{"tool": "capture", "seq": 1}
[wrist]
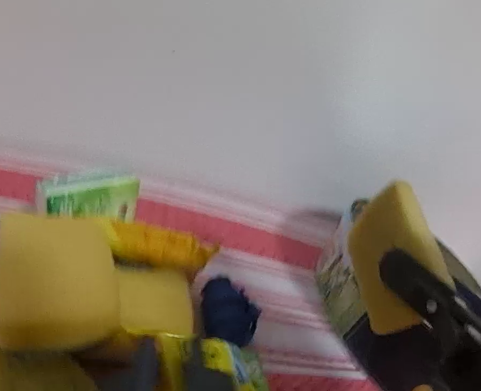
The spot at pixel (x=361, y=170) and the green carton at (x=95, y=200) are thirty-two centimetres apart.
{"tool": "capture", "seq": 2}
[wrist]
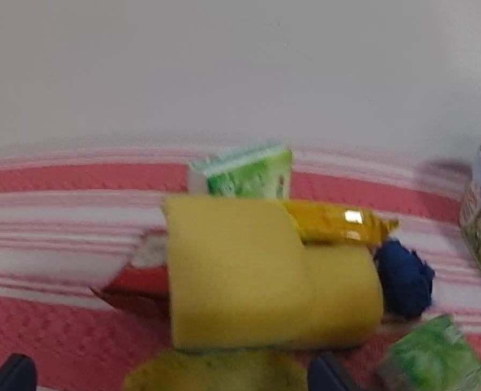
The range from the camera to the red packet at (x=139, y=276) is sixteen centimetres.
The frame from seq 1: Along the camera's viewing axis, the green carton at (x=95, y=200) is twenty centimetres out.
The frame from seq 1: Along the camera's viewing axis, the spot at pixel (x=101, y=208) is twenty centimetres out.
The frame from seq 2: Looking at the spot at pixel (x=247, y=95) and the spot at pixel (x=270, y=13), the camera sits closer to the spot at pixel (x=270, y=13).
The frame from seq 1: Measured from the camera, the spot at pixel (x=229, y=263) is twenty-seven centimetres away.
